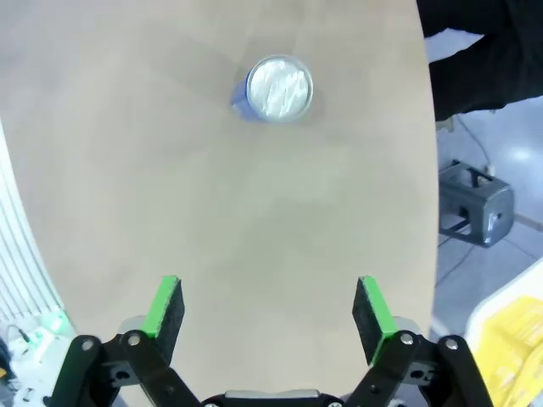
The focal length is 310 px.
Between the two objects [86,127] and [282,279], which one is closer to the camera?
[86,127]

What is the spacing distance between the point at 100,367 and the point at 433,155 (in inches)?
18.75

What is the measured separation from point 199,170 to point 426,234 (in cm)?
36.6

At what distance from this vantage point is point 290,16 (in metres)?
0.32

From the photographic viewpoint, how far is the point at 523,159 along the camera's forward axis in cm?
157.8

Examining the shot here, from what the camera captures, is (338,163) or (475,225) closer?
(338,163)

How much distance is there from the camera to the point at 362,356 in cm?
51.1

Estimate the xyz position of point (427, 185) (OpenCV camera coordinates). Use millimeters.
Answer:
(238, -38, 434)

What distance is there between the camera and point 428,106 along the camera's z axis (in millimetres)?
396

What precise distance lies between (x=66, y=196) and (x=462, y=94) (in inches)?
34.45

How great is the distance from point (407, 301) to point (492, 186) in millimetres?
996

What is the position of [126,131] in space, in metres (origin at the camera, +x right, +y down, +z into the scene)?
(-0.171, -0.091, 0.320)

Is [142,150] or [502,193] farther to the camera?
[502,193]

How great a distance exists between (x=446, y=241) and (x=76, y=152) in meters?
1.80

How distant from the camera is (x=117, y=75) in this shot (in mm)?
298

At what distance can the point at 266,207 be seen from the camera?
0.39m

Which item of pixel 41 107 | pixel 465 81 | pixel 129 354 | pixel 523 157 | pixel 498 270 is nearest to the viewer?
pixel 129 354

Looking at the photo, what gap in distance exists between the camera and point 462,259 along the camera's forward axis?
1664mm

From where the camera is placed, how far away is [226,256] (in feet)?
1.29

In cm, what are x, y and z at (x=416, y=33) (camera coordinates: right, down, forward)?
(20.7, -25.6, 35.9)

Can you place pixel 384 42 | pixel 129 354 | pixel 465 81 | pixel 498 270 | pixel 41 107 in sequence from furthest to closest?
pixel 498 270 → pixel 465 81 → pixel 384 42 → pixel 41 107 → pixel 129 354

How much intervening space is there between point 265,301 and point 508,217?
4.367 ft

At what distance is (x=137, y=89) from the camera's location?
30.9cm
